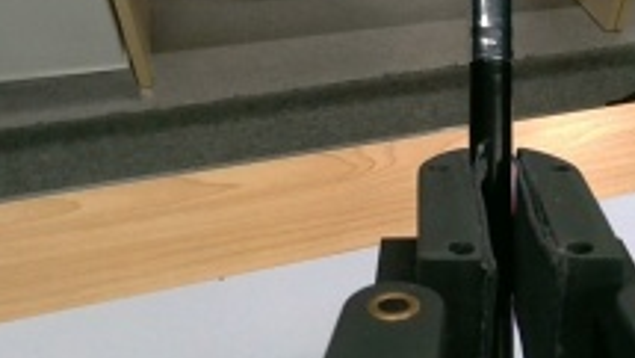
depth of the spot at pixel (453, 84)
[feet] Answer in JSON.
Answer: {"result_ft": 4.6}
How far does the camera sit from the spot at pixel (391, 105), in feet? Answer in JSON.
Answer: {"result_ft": 4.5}
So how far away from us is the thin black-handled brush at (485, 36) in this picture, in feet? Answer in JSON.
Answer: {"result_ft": 0.3}
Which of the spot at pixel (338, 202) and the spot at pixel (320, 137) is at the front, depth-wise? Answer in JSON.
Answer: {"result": "spot at pixel (338, 202)"}
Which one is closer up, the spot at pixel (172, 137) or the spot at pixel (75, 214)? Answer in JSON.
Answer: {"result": "spot at pixel (75, 214)"}
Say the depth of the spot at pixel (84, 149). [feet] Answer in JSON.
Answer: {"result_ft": 4.3}
